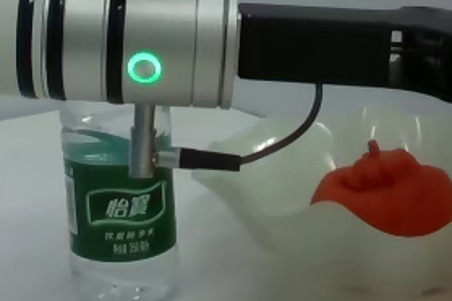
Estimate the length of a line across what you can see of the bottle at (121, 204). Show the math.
True size ≈ 5.5 cm
Endpoints: (68, 208), (171, 201)
Size in pixels = √((171 − 68)² + (208 − 201)²) = 103 px
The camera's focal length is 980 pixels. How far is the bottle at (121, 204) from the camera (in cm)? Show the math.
Depth = focal length × true size ÷ size in pixels = 980 × 5.5 ÷ 103 = 52.3 cm
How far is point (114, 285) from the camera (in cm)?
51.8
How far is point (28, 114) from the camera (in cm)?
96.1
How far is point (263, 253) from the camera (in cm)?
58.8
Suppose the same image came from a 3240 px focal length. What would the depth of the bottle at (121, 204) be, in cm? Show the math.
Depth = focal length × true size ÷ size in pixels = 3240 × 5.5 ÷ 103 = 173.0 cm
